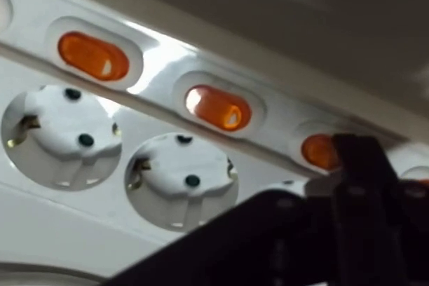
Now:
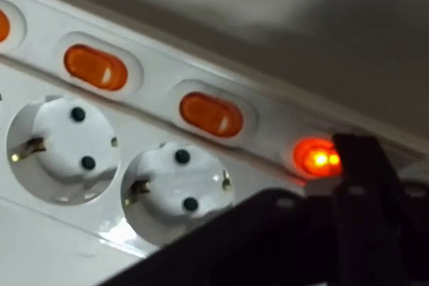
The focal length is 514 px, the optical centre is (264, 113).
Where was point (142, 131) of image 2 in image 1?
[145, 122]
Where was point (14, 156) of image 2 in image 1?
[9, 142]
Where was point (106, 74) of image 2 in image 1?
[106, 64]
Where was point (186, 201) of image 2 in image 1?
[188, 178]
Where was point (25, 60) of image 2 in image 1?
[14, 44]
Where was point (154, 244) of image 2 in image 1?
[157, 227]
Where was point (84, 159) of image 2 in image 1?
[81, 136]
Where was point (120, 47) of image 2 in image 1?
[120, 35]
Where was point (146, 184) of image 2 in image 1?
[147, 162]
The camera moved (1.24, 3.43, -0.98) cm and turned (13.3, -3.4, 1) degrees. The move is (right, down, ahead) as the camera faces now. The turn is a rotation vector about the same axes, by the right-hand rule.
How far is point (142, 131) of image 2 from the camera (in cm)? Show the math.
Match in image 1: (145, 122)
Lens distortion: small
Corrected for the turn = (145, 122) rotated by (-13.3, 3.4, -1) degrees = (175, 245)
Disparity in y = 245 - 131 = 114 px
Pixels from centre = 245 - 113 = 132 px
Depth = (focal length · move down - pixels from centre · move ahead) / disparity = (514 · 3.43 - 132 · (-0.98)) / 114 = (1763.02 - (-129.36)) / 114 = 1892.38 / 114 = 16.6 cm
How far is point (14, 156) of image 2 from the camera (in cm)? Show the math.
Match in image 1: (9, 142)
Lens distortion: small
Corrected for the turn = (9, 142) rotated by (-13.3, 3.4, -1) degrees = (38, 267)
Disparity in y = 267 - 156 = 111 px
Pixels from centre = 267 - 113 = 154 px
Depth = (focal length · move down - pixels from centre · move ahead) / disparity = (514 · 3.43 - 154 · (-0.98)) / 111 = (1763.02 - (-150.92)) / 111 = 1913.94 / 111 = 17.2 cm
